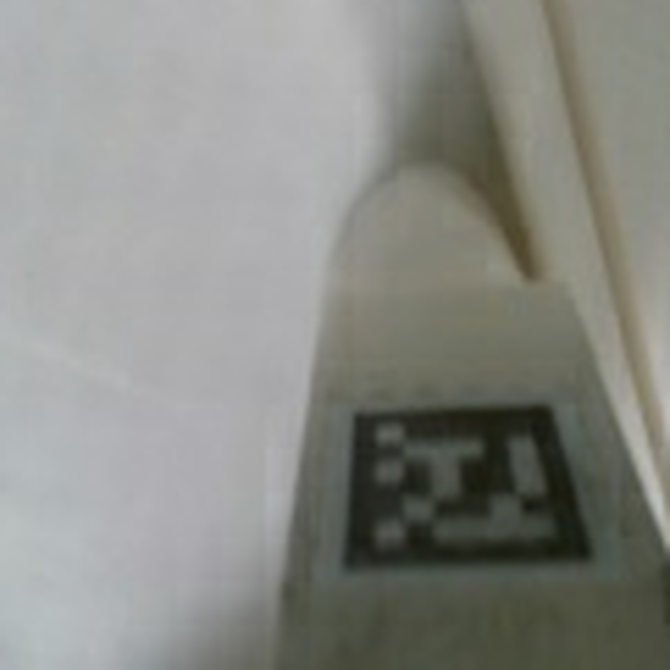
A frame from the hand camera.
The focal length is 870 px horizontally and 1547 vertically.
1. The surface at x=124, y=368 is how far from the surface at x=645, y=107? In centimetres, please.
8.1
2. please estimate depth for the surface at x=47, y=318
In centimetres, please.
13.8
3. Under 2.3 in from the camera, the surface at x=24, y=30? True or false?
False.
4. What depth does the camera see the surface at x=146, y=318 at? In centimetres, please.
13.9
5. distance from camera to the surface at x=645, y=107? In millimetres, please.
110
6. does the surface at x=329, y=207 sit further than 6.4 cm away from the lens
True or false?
True.
